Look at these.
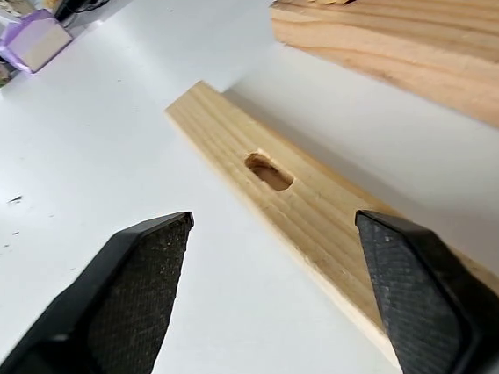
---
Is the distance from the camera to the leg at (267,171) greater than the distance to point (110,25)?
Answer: no
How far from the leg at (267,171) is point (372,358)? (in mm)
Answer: approx. 98 millimeters
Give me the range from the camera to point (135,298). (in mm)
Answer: approx. 64 millimeters
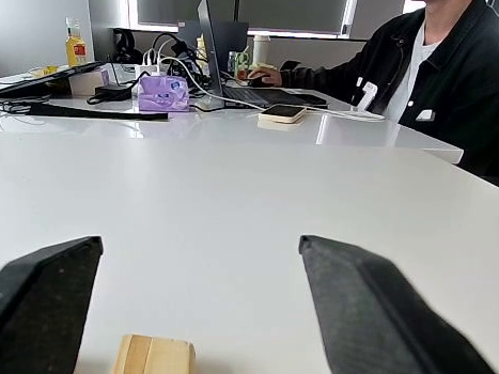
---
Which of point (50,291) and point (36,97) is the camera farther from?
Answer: point (36,97)
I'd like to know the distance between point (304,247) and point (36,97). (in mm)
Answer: approx. 854 millimeters
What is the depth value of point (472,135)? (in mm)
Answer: approx. 792 millimeters
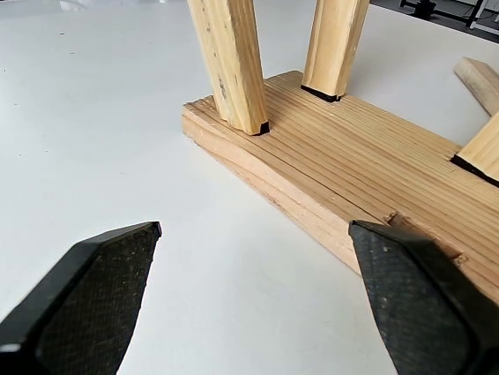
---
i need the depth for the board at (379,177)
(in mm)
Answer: approx. 180 millimeters
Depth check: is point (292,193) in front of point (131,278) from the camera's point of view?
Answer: no
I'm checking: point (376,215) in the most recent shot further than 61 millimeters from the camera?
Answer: yes
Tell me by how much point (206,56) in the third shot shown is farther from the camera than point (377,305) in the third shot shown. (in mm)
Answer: approx. 111 millimeters
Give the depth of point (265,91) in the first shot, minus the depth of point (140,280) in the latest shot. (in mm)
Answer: 115 millimeters
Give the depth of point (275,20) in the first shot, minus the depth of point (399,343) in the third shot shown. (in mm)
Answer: 151 millimeters
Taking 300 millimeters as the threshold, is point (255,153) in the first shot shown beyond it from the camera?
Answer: no
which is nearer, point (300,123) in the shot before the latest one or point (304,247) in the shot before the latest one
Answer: point (304,247) in the shot before the latest one
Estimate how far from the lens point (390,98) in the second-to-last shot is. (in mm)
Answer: approx. 972 millimeters
